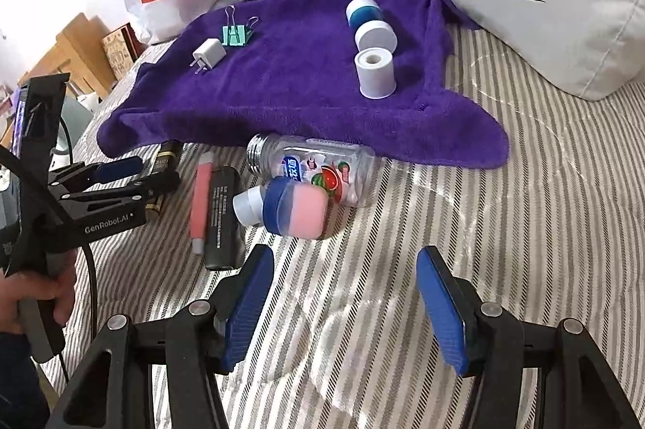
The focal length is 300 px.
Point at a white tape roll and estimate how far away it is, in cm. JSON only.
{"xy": [372, 62], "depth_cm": 21.8}
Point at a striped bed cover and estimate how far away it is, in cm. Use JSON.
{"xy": [580, 246], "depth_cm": 13.9}
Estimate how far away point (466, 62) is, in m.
0.242
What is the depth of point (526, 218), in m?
0.158
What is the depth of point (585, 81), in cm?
17.9
